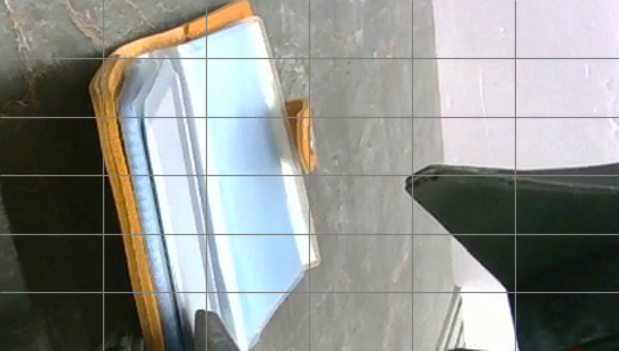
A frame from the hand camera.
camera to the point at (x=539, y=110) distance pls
29.4 in
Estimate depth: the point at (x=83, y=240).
6.2 in
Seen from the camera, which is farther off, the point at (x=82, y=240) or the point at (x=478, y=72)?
the point at (x=478, y=72)
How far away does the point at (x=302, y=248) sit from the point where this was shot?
10.3 in
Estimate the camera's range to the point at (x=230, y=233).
7.8 in
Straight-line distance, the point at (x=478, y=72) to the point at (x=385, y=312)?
14.7 in
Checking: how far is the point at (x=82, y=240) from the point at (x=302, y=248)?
4.6 in
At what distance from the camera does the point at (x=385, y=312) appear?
17.7 in
